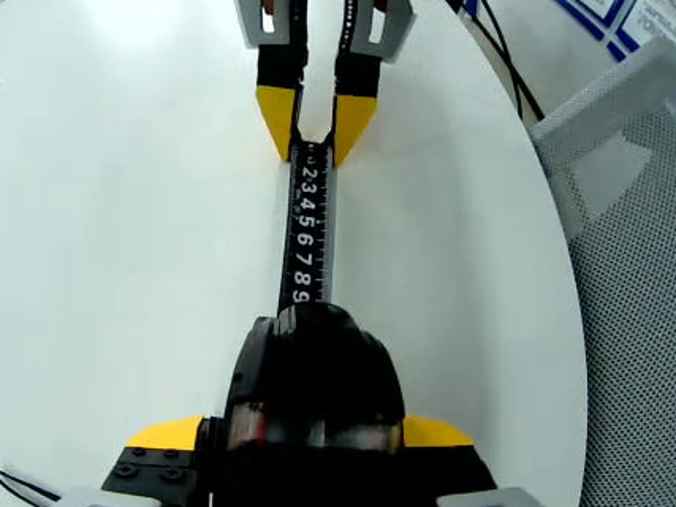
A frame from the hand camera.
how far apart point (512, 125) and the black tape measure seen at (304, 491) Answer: 307 mm
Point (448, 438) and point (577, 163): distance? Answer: 267 mm
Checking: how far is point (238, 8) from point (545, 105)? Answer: 1985 mm
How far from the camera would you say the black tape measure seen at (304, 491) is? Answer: 54 mm
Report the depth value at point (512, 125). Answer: 256 mm
